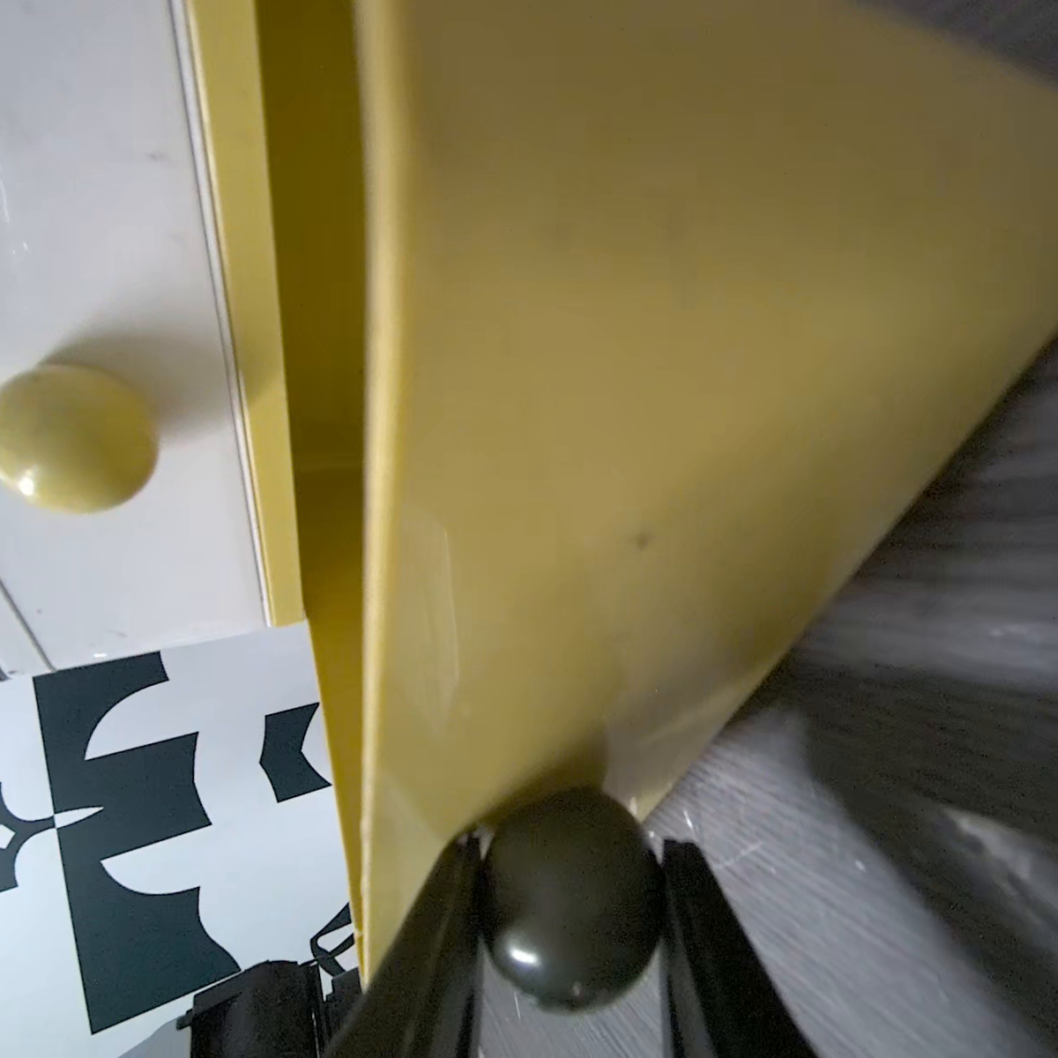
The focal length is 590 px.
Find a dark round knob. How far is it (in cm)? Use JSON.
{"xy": [569, 894], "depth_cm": 7.9}
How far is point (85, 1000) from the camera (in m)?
0.594
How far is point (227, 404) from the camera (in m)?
0.143
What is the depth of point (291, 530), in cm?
18.0
